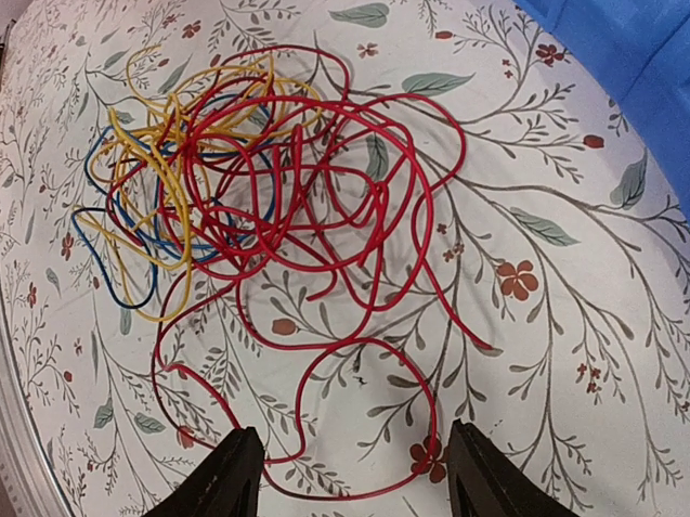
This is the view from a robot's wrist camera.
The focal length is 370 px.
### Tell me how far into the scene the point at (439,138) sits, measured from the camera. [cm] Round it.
The camera is 14 centimetres from the point at (439,138).

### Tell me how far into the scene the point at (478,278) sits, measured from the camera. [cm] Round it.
The camera is 13 centimetres from the point at (478,278).

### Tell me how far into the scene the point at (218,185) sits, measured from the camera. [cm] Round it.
The camera is 15 centimetres from the point at (218,185).

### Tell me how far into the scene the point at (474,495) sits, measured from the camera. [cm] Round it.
The camera is 7 centimetres from the point at (474,495).

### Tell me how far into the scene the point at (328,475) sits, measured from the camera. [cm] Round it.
The camera is 13 centimetres from the point at (328,475).

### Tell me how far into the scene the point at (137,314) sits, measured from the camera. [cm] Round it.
The camera is 17 centimetres from the point at (137,314).

